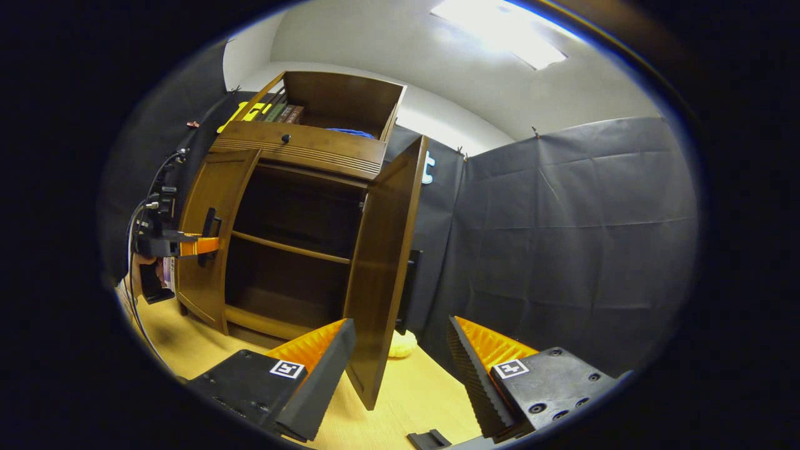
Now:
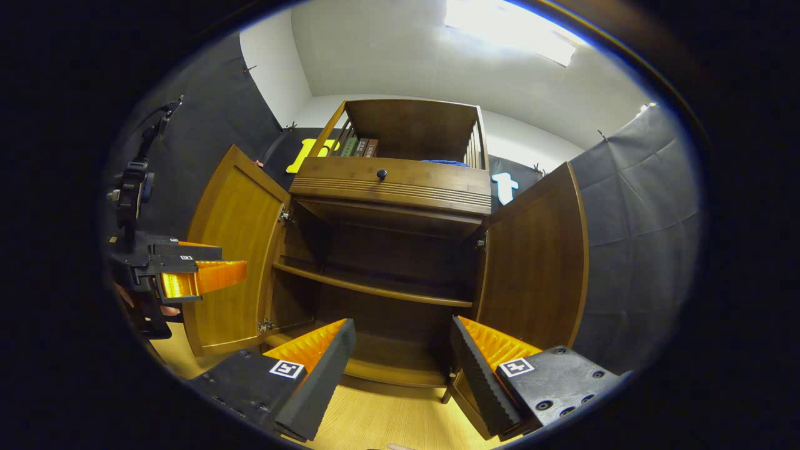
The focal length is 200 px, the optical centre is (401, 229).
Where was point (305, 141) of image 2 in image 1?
[241, 104]
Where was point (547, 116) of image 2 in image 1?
[493, 108]
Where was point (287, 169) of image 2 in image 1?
[218, 129]
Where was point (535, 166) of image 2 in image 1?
[458, 148]
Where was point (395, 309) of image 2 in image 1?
[295, 269]
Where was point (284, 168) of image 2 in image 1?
[215, 128]
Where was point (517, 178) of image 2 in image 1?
[436, 156]
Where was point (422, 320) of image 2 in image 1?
[319, 281]
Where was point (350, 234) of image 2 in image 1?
[260, 194]
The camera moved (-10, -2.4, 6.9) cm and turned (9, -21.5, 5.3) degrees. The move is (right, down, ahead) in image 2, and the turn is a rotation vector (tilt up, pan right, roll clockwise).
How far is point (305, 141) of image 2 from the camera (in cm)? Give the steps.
Match in image 1: (241, 104)
Lens distortion: too large to triangulate
Estimated depth: about 106.7 cm
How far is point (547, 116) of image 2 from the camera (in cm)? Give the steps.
Match in image 1: (493, 108)
Lens distortion: too large to triangulate
Estimated depth: about 157.8 cm
